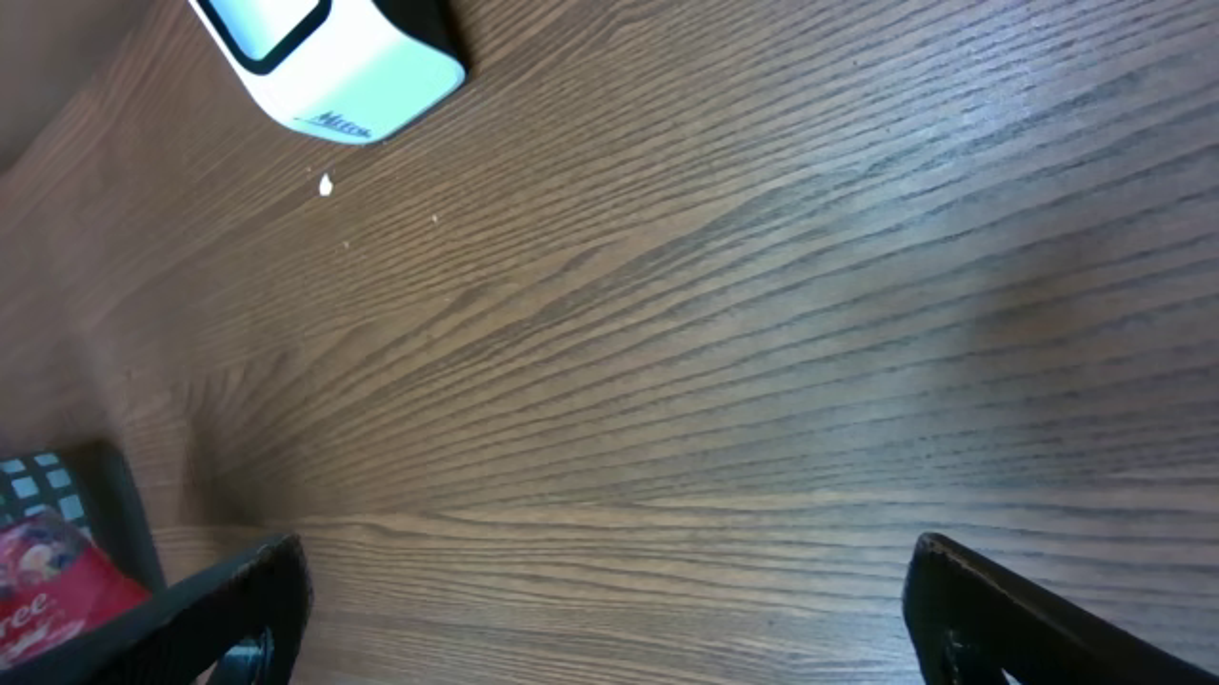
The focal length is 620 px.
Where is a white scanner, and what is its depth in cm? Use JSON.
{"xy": [345, 63], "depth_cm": 25.9}
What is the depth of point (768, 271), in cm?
24.0
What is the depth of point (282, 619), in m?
0.088
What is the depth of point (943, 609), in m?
0.085
